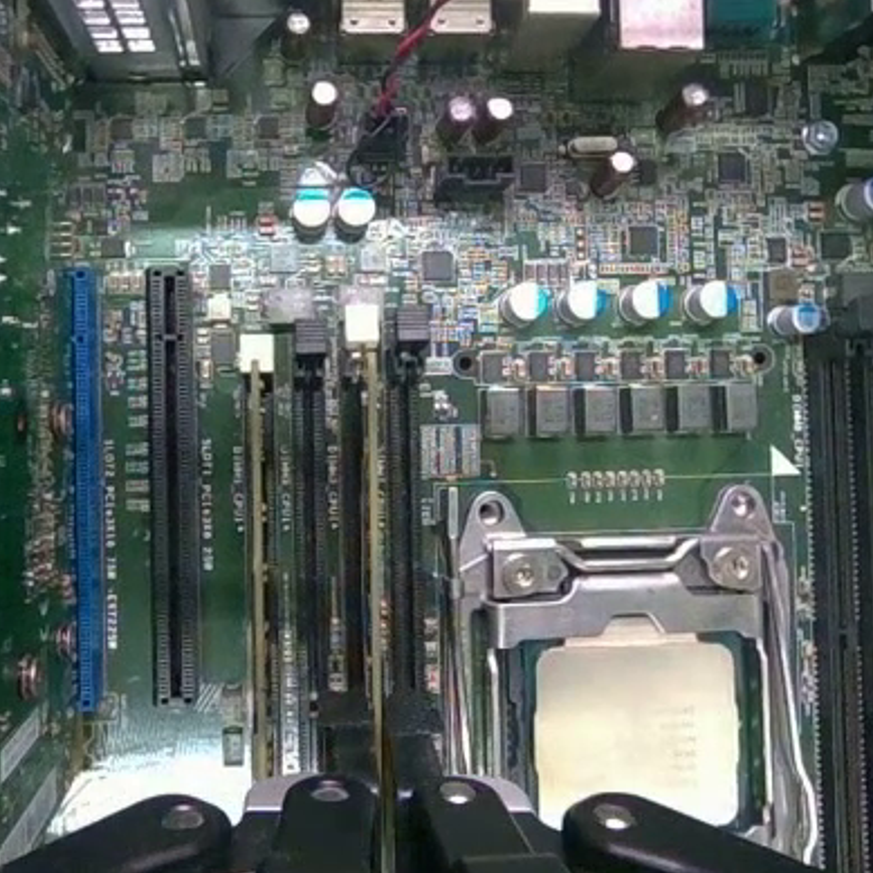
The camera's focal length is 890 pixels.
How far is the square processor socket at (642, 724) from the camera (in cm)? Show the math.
Physical size ≈ 4.4 cm
Opposite edges: (533, 724), (739, 724)
Apparent size = 739 - 533 = 206 px
Depth = focal length * physical size / apparent size = 890 * 4.4 / 206 = 19.0 cm
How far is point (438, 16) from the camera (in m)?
0.179
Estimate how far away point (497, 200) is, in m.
0.195
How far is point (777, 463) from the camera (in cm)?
19.5
